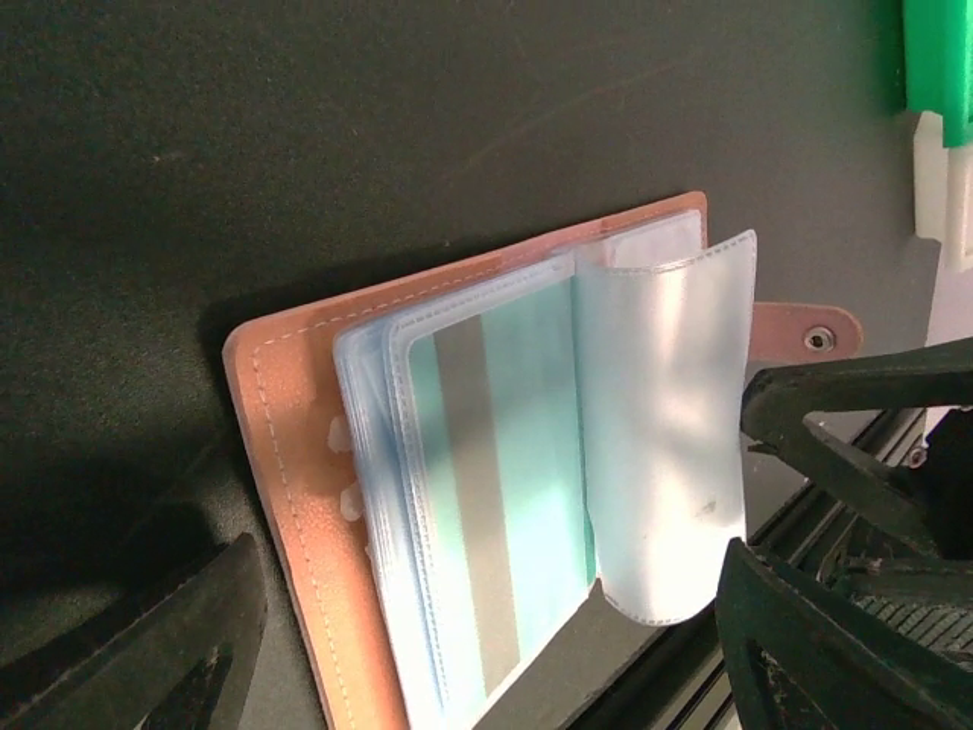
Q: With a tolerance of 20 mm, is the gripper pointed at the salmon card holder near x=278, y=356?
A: No.
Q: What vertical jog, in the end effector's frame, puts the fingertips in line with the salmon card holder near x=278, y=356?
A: 32 mm up.
